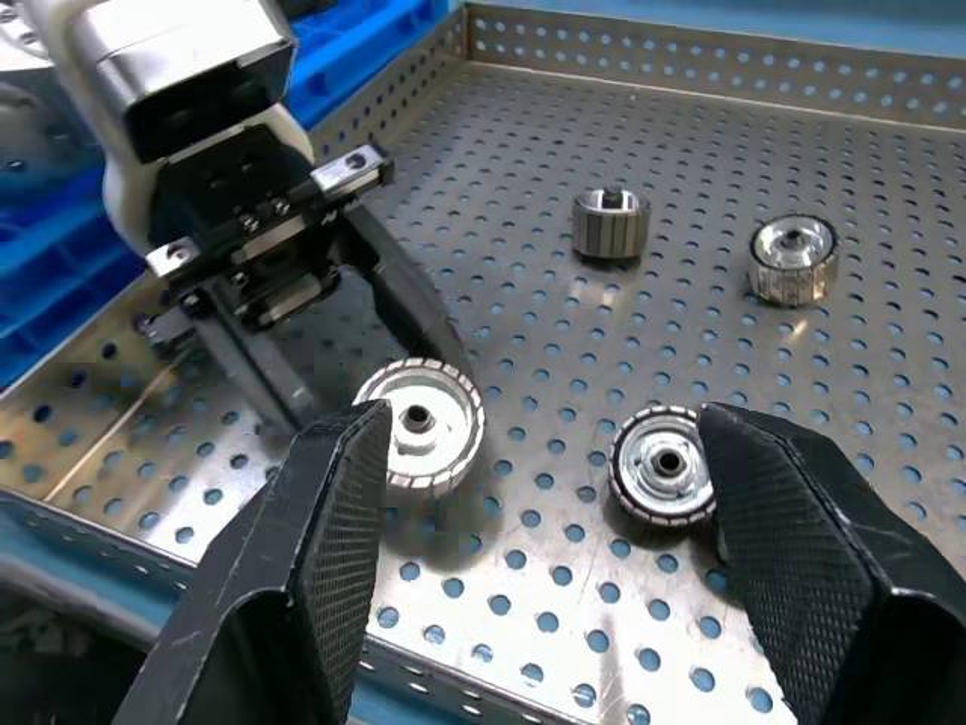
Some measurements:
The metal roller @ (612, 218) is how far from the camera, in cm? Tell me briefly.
The distance from the camera to the metal roller @ (612, 218) is 27.4 cm.
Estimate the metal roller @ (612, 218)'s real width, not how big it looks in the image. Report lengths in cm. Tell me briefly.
The metal roller @ (612, 218) is approximately 3.5 cm in width.
